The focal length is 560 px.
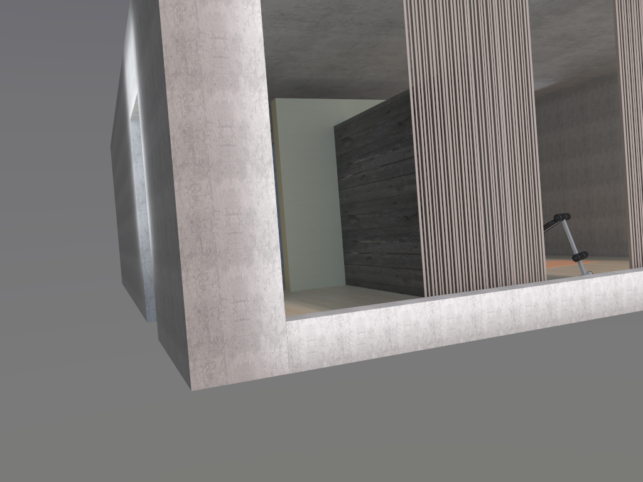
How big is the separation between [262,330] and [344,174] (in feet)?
14.3

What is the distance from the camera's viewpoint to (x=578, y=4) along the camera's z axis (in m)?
5.39

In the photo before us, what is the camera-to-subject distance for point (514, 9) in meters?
4.21

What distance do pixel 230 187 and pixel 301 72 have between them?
4.25 metres

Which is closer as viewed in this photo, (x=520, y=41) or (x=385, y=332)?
(x=385, y=332)

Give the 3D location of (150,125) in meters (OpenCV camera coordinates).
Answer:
(-1.21, -0.82, 3.95)

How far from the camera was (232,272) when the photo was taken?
10.4 feet

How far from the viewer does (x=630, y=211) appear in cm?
465

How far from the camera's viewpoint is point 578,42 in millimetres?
6662

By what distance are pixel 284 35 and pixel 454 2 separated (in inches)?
83.8

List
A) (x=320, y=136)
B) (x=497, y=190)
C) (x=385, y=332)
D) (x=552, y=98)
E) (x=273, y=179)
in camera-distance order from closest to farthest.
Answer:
(x=273, y=179) < (x=385, y=332) < (x=497, y=190) < (x=320, y=136) < (x=552, y=98)

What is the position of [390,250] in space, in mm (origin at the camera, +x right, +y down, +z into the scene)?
(787, 110, 6313)

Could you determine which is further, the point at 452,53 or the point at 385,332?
the point at 452,53

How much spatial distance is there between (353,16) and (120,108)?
3500 mm

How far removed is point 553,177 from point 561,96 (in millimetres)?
1351

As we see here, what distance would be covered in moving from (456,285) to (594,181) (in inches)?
235

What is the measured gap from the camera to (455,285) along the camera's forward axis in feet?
13.3

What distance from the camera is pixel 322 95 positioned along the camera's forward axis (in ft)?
27.2

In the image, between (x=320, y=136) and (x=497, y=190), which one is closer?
(x=497, y=190)

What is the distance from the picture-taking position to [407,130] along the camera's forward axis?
227 inches

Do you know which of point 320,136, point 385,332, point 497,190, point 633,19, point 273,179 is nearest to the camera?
point 273,179

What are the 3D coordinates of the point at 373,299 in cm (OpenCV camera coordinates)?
(55, 62, 586)

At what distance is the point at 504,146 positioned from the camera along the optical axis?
4184 mm
